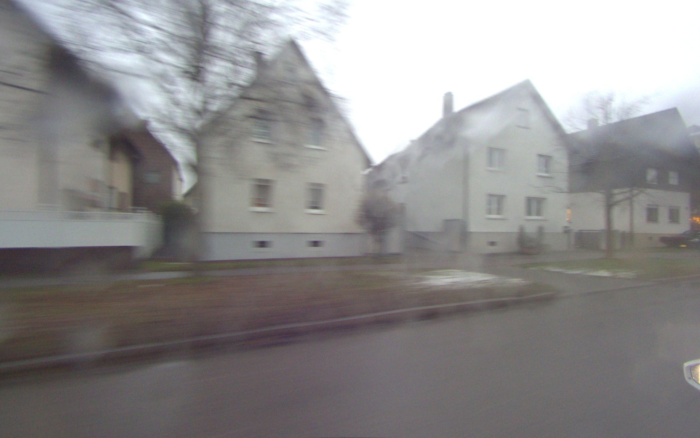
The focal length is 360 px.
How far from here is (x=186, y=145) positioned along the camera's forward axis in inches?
326

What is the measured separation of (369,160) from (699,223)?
39.3 m

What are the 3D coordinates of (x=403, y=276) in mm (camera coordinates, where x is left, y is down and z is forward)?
(-1212, 1260, 8183)

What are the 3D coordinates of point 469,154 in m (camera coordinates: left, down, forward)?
(-6.74, -3.50, 20.27)

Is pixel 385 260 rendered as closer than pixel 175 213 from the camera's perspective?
Yes

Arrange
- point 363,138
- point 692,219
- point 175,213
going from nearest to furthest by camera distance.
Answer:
point 363,138 → point 175,213 → point 692,219

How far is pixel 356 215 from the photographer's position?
17.2 m

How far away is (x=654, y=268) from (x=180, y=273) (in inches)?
551

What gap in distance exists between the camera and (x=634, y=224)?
1069 inches

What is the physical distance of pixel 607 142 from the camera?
14701mm

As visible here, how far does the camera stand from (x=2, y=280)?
6.58m

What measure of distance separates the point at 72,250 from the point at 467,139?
727 inches

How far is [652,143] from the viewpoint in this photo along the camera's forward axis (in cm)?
1518

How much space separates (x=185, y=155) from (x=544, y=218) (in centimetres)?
2184

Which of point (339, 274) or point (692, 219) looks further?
point (692, 219)

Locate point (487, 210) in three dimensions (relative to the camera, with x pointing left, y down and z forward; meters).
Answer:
(-8.09, -0.49, 21.12)

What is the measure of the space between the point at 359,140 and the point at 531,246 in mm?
11527

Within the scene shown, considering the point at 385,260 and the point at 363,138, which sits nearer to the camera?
the point at 385,260

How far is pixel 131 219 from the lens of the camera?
37.9 feet

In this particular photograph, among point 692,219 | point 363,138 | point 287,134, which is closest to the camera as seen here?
point 287,134

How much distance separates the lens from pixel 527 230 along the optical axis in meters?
21.4

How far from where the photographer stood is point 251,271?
8433 millimetres

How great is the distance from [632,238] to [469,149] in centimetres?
1692
